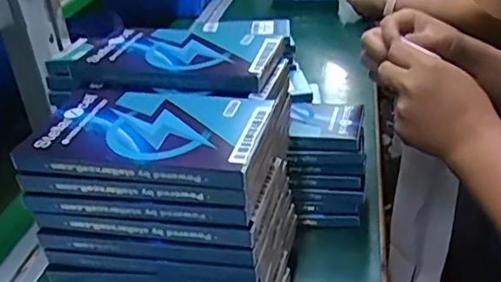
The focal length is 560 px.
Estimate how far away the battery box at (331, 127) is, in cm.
52.2
